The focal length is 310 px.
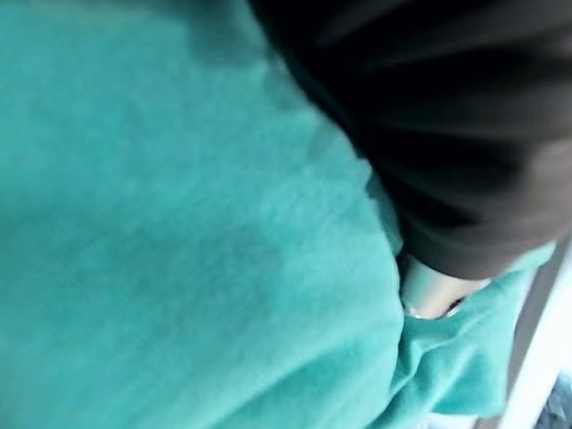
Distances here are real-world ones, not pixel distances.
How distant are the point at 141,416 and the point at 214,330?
2.0cm

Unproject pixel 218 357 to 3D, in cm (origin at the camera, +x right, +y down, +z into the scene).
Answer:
(-1.3, 2.8, 6.0)

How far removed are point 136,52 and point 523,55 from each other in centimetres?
6.1

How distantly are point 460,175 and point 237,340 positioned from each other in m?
0.055

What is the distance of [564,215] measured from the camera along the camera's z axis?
63 mm

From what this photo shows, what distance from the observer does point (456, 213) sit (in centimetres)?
6.6

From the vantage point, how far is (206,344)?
0.059 metres

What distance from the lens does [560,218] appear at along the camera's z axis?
6.4cm

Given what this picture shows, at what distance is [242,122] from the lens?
0.062 m

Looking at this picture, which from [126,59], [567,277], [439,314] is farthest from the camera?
[567,277]

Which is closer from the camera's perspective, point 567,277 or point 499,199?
point 499,199

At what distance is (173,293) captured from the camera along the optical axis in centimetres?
6.1

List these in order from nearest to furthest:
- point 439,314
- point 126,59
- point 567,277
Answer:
1. point 126,59
2. point 439,314
3. point 567,277

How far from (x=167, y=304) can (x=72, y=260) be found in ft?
0.057

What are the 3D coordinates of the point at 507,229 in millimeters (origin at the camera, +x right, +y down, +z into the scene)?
(47, 3, 64)

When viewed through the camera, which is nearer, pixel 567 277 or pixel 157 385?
pixel 157 385

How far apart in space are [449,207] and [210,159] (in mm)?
50

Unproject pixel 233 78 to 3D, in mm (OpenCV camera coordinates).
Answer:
(-10, -26, 63)

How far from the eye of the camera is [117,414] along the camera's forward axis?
55 millimetres

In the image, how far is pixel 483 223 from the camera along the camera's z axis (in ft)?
0.212

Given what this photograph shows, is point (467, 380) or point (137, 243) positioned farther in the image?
point (467, 380)

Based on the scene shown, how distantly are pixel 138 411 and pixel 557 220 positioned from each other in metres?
0.092

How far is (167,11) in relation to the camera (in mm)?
57
